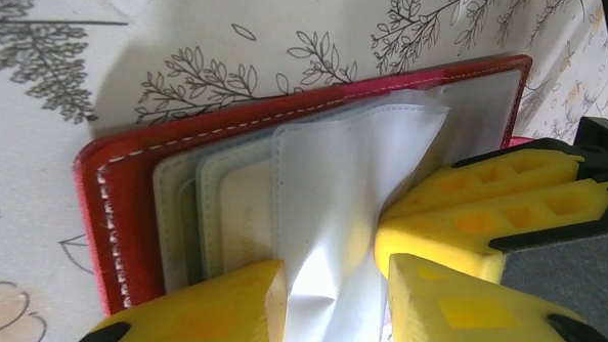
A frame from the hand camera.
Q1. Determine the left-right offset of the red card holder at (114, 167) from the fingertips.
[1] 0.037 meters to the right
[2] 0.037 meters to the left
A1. [2]

